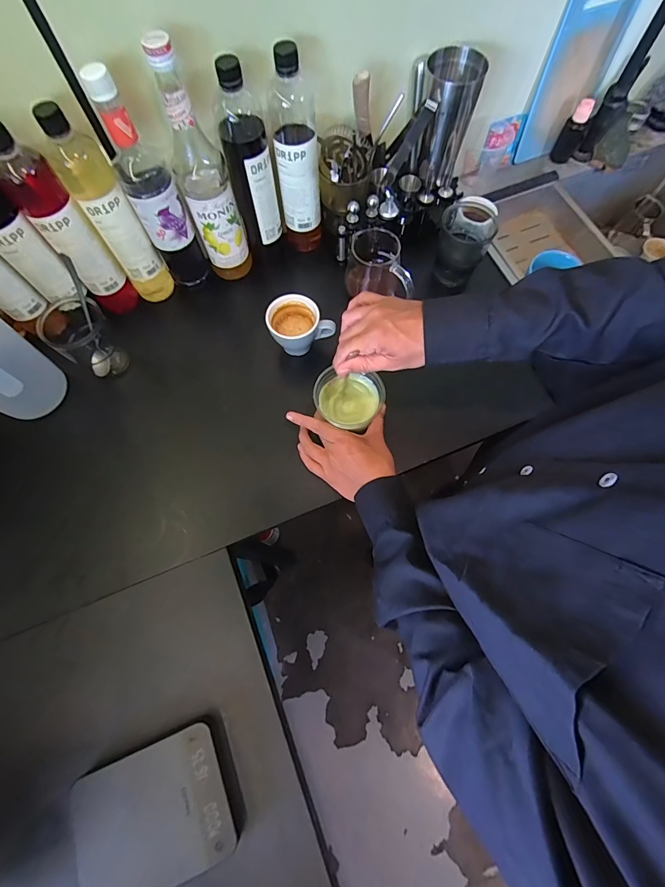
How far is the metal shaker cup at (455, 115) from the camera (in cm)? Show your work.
Edges: (459, 45), (446, 185)
Real span ≈ 22.7 cm
Span in pixels = √((459 - 446)² + (185 - 45)²) = 141 px
Focal length ≈ 370 px
Distance = focal length · real span / span in pixels = 370 · 22.7 / 141 = 59.6 cm
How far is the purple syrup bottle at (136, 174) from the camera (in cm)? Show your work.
Edges: (89, 64), (199, 283)
Real span ≈ 36.4 cm
Span in pixels = √((199 - 89)² + (283 - 64)²) = 245 px
Distance = focal length · real span / span in pixels = 370 · 36.4 / 245 = 55.0 cm
